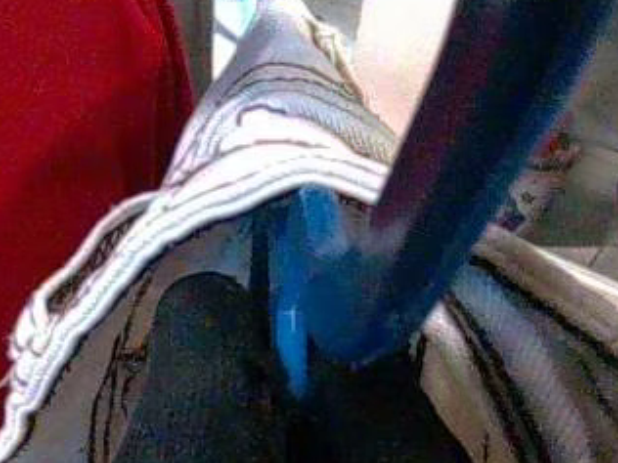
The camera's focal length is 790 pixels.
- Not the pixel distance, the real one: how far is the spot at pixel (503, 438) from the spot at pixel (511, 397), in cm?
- It's about 0.5 centimeters.
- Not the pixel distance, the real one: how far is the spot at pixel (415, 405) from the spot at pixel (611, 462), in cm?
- It's about 2.7 centimeters.
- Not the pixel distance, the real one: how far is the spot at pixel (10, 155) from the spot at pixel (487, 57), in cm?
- It's about 19.2 centimeters.
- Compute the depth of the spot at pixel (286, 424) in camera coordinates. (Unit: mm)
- Somewhere near 70 millimeters.
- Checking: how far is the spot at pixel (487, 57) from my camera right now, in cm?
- Around 7.1 centimeters.
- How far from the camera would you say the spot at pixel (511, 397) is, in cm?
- 8.8 centimeters.
